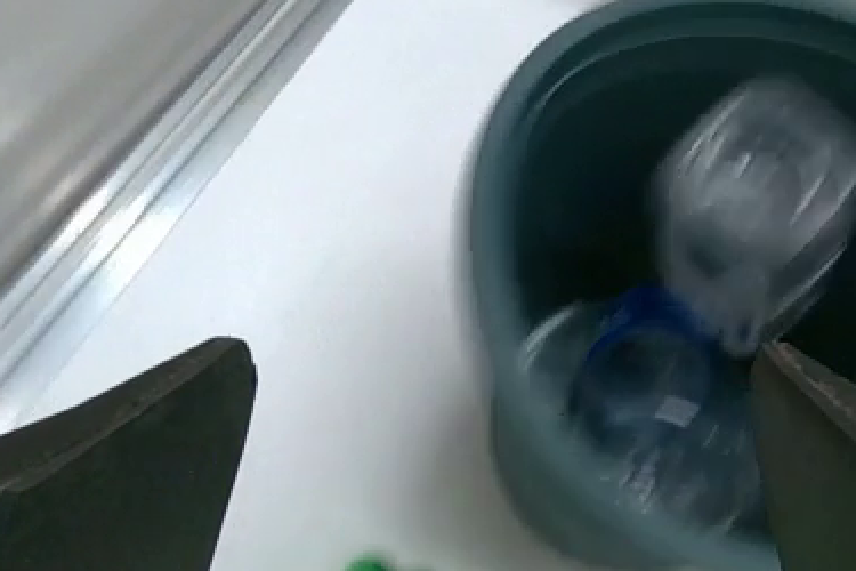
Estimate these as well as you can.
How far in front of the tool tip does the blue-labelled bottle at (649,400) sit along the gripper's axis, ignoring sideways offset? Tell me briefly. 10.1 centimeters from the fingertips.
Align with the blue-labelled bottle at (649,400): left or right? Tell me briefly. Confirmed: right.
